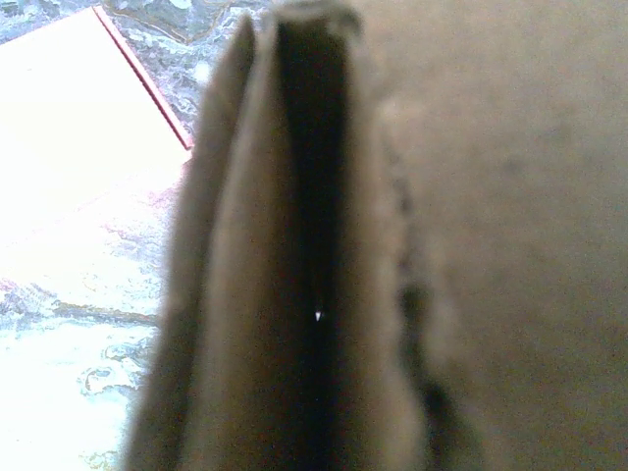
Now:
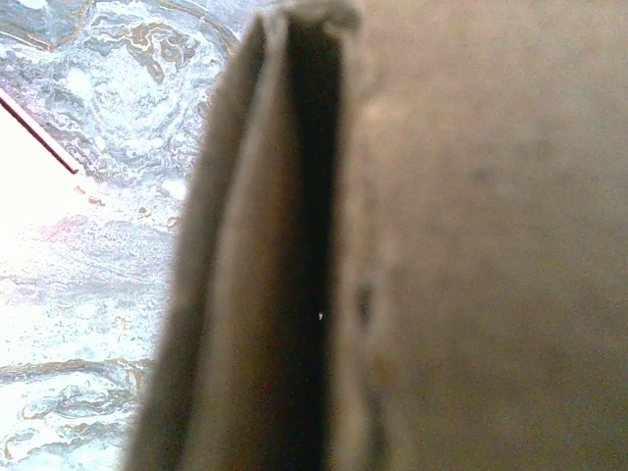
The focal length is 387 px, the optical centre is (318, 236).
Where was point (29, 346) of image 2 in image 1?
[121, 295]
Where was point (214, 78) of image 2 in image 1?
hidden
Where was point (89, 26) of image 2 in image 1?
[221, 26]
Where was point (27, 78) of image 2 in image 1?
[164, 65]
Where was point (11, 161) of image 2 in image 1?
[140, 131]
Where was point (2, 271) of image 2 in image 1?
[113, 225]
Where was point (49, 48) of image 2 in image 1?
[186, 42]
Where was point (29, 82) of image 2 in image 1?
[165, 69]
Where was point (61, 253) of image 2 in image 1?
[161, 218]
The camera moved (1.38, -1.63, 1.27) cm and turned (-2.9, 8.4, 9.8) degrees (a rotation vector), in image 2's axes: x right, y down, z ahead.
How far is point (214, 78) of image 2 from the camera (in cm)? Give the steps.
Match in image 1: hidden, so can't triangulate
Depth ≈ 32.4 cm
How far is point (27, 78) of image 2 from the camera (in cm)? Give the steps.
Match in image 1: (164, 65)
Lens distortion: small
Corrected for the turn = (164, 65) rotated by (2.9, -8.4, -9.8) degrees = (57, 63)
Parallax in x = 57 - 27 = 30 px
Pixels from centre = 57 - 318 = -261 px
Depth = (focal length × move right - pixels from centre × move ahead) / parallax = (387 × 1.38 - (-261) × 1.27) / 30 = (534.06 - (-331.47)) / 30 = 865.53 / 30 = 28.9 cm
